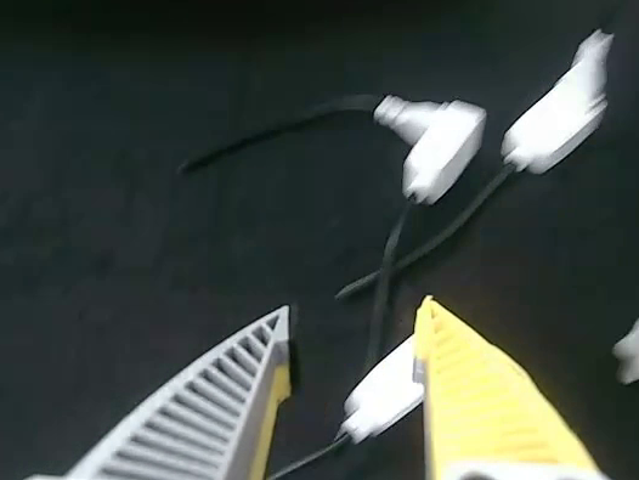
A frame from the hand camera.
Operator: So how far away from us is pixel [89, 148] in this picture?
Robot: roughly 32.1 cm
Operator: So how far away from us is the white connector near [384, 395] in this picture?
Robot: roughly 22.1 cm
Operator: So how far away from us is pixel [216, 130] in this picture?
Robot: roughly 32.3 cm
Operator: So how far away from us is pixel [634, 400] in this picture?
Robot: roughly 23.0 cm
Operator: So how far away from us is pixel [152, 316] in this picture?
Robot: roughly 26.4 cm
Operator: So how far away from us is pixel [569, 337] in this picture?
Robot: roughly 24.6 cm
